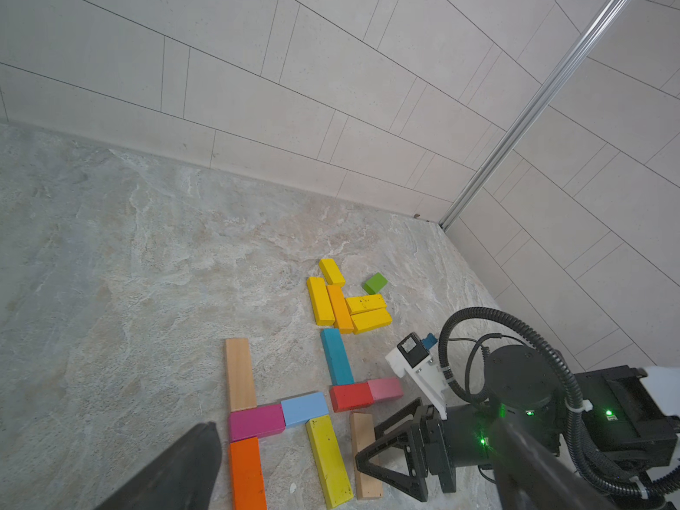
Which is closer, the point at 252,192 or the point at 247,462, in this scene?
the point at 247,462

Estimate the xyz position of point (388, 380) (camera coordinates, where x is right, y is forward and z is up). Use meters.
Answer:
(0.076, 0.442, -0.183)

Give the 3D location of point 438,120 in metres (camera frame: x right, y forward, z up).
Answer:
(0.263, 0.767, 0.332)

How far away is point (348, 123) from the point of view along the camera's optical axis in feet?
2.277

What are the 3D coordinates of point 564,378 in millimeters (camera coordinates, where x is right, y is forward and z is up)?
(181, 220, -93)

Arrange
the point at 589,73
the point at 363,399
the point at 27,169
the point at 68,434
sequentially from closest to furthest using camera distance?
the point at 68,434
the point at 363,399
the point at 27,169
the point at 589,73

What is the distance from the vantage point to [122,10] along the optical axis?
1.512 ft

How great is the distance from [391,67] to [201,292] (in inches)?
22.47

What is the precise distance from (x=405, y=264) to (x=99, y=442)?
23.94 inches

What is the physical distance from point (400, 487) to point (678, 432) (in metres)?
0.240

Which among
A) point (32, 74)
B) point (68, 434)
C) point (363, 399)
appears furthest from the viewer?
point (32, 74)

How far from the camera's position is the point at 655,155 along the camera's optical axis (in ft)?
2.008

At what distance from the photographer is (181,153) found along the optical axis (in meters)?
0.619

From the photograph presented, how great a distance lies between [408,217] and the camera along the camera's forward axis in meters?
0.938

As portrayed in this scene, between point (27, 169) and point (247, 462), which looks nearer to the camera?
point (247, 462)

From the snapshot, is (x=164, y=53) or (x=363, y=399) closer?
(x=363, y=399)

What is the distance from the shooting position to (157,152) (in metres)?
0.601

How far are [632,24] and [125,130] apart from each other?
3.698 feet

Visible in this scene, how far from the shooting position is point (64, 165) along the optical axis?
46.6cm

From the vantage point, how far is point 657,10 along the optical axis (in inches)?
25.05

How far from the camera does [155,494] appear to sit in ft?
0.215

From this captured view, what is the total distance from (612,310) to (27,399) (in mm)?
1000

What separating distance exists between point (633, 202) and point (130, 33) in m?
1.029
